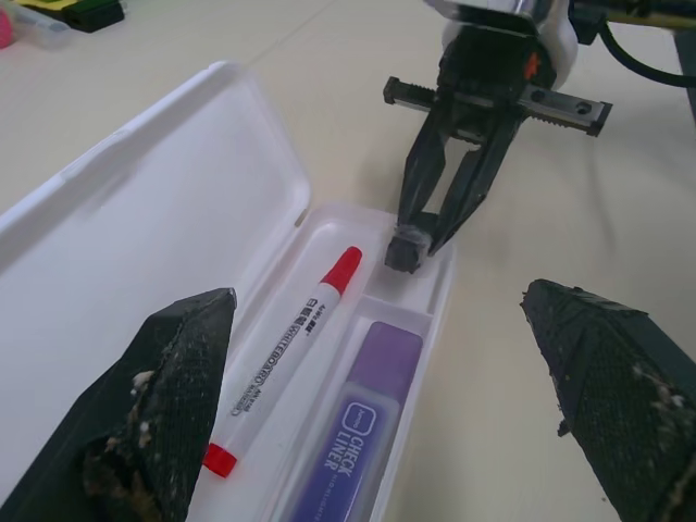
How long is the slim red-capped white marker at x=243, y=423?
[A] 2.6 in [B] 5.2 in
B

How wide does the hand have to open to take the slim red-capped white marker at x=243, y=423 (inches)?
0.6 in

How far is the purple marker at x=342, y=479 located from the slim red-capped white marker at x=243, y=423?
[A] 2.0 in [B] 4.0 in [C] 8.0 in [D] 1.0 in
A

